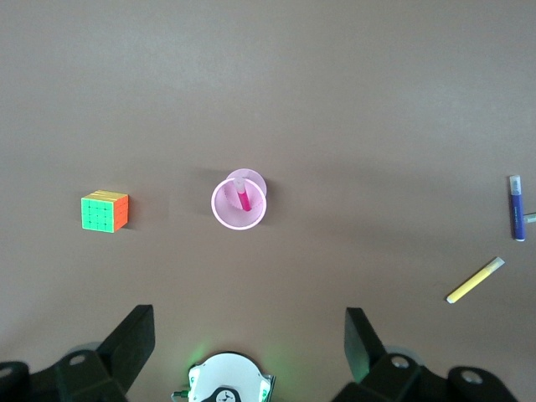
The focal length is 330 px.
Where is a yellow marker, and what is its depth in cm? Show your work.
Position in the image: (497, 263)
Opposite edges: (448, 301), (501, 259)
Size in the image = √((501 − 448)² + (301 − 259)²) = 68 px
True size ≈ 13.1 cm
Depth = focal length × true size ÷ size in the image = 330 × 13.1 ÷ 68 = 63.6 cm
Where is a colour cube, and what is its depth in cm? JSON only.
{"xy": [105, 208], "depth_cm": 58.6}
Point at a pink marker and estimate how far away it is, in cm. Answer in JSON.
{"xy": [239, 182], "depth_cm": 51.2}
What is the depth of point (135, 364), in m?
0.132
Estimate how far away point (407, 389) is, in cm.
9.2
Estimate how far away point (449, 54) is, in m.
0.547
